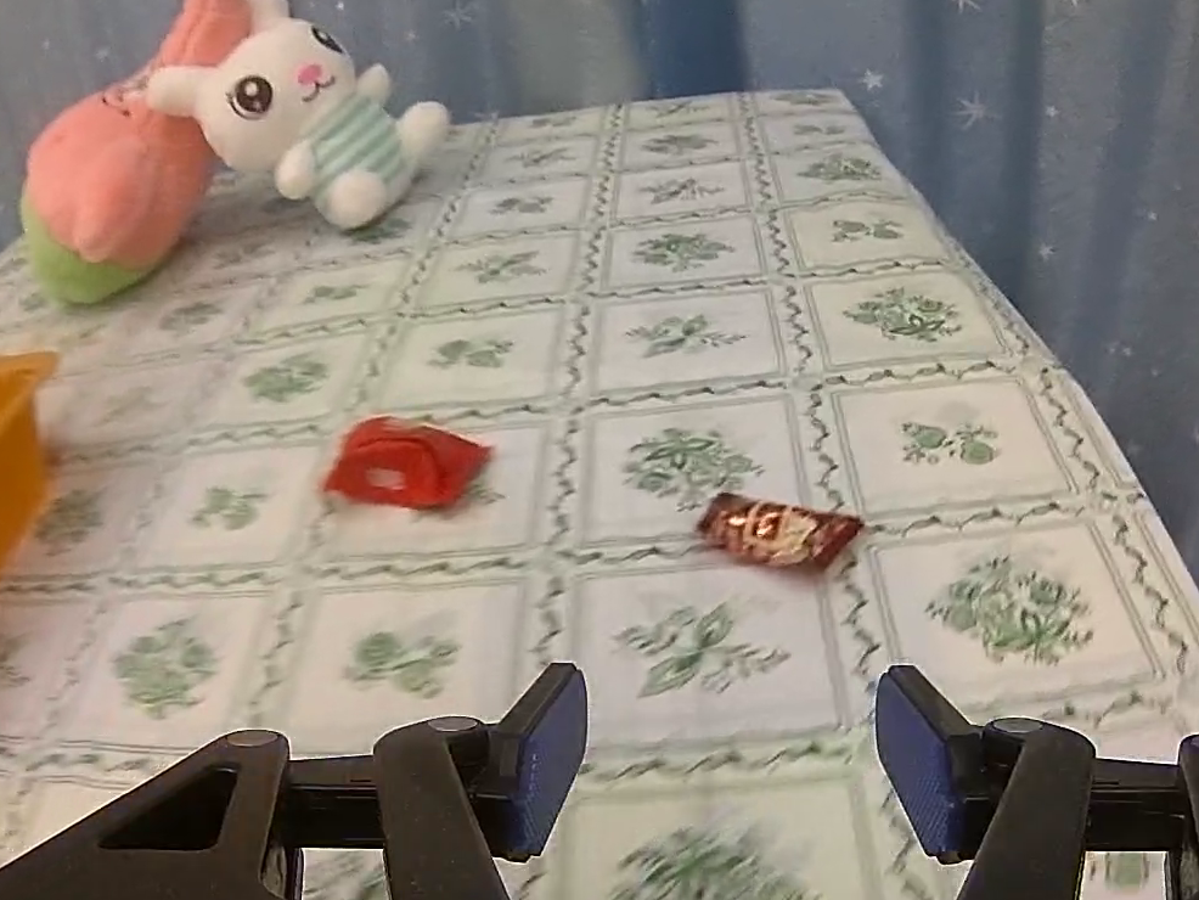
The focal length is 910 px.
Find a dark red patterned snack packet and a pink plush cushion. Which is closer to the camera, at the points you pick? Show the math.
Dark red patterned snack packet: at (764, 534), depth ≈ 29.9 cm
Pink plush cushion: at (114, 176), depth ≈ 44.0 cm
Compare the depths: 29.9 < 44.0
Closer to the camera: dark red patterned snack packet
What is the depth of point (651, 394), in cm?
38.1
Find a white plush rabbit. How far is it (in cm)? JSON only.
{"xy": [291, 111], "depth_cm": 48.9}
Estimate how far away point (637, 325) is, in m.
0.423
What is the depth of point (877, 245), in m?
0.466
